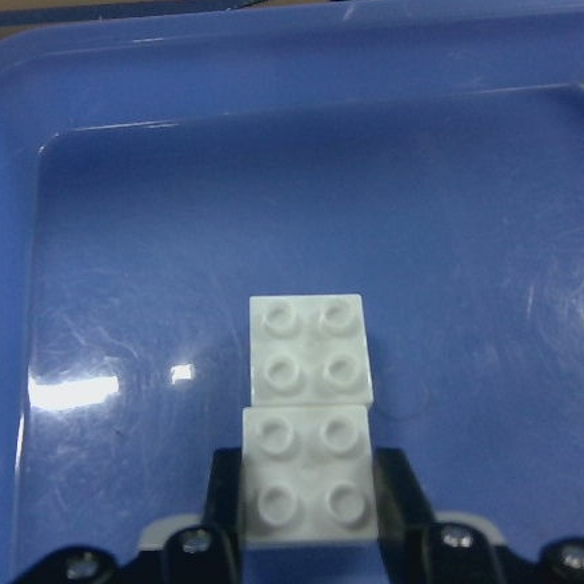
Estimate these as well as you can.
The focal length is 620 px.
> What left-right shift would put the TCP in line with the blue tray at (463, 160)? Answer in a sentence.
The horizontal offset in the image from the tool tip to the blue tray at (463, 160) is 2.4 in to the right.
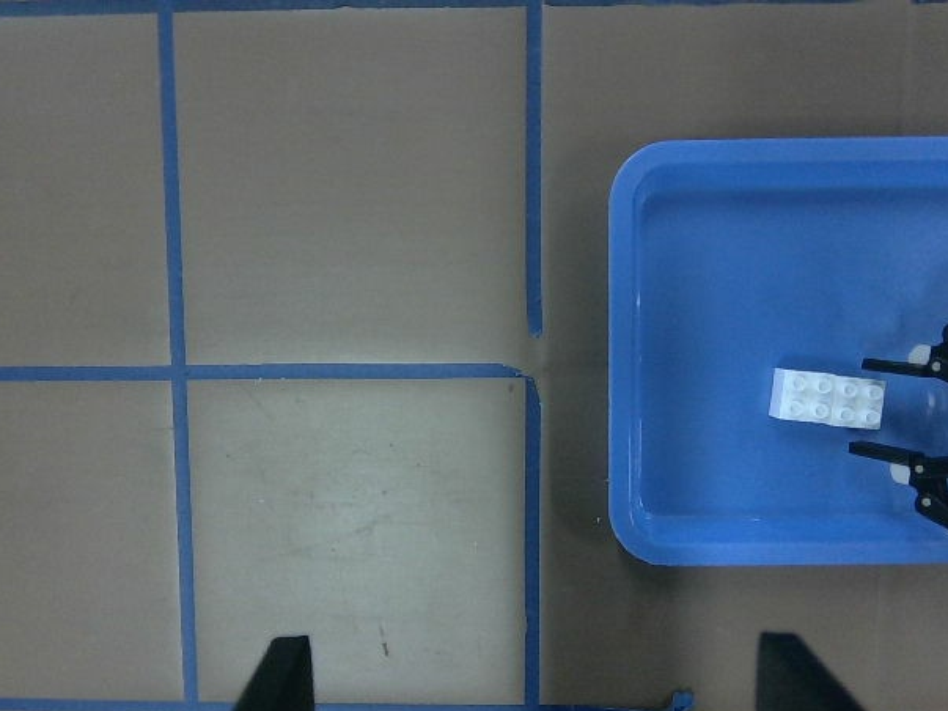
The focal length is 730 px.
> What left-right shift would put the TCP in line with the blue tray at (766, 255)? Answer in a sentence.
The horizontal offset in the image from the tool tip to the blue tray at (766, 255) is 6.8 in to the right.
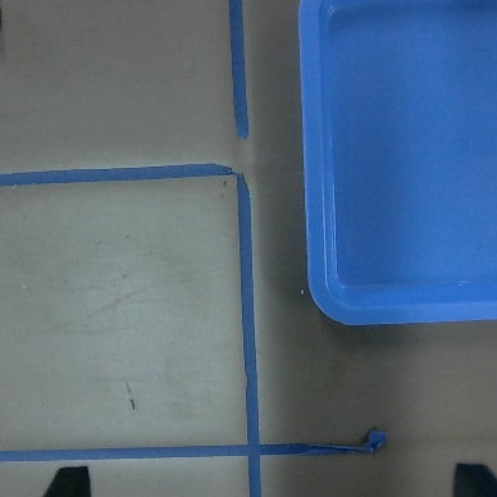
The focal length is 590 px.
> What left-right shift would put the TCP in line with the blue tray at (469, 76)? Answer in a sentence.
The horizontal offset in the image from the tool tip to the blue tray at (469, 76) is 6.6 in to the right.
